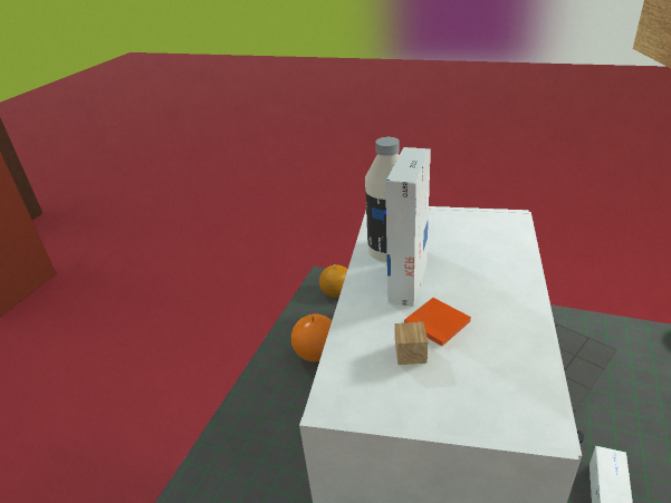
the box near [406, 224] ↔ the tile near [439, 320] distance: 12.2 cm.
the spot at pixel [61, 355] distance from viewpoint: 194.9 cm.
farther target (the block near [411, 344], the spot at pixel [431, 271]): The spot at pixel [431, 271].
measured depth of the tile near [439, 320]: 60.5 cm.
